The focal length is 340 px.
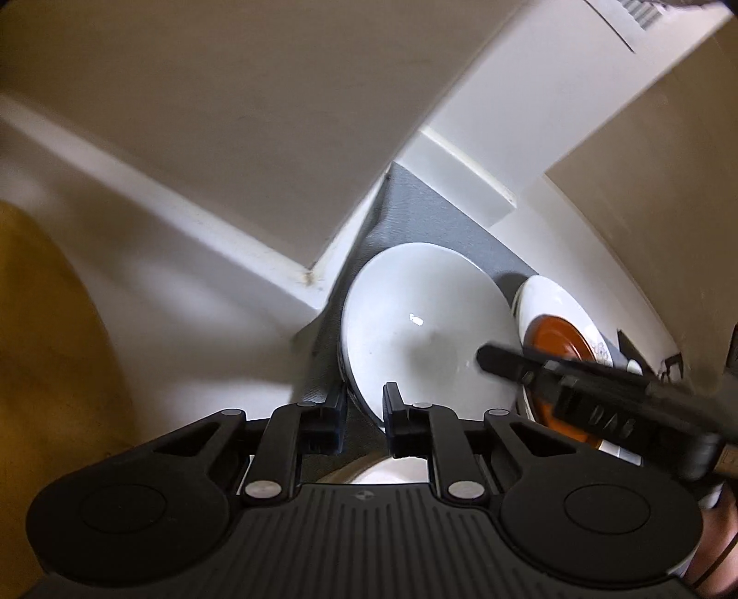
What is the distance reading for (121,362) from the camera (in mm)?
142

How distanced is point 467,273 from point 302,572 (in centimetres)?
16.3

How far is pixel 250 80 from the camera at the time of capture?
83 millimetres

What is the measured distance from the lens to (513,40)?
196 mm

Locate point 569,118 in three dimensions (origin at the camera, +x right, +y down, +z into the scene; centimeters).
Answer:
(17.9, -17.0, 23.6)

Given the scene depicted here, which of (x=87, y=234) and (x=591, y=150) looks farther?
(x=591, y=150)

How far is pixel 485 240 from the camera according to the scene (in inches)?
12.93

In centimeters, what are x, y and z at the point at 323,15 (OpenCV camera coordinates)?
(-1.1, -7.4, 6.3)

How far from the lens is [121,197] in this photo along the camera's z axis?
0.13 m

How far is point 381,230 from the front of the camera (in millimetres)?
255

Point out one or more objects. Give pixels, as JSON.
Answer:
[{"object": "white bowl", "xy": [429, 323]}]

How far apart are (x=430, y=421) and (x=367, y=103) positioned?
0.09 m

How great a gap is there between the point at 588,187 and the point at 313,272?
460 millimetres

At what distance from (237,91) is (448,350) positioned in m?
0.16

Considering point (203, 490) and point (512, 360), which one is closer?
point (203, 490)

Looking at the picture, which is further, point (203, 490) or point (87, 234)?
point (87, 234)

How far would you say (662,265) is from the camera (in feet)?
1.49

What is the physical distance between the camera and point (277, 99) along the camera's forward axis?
0.287ft
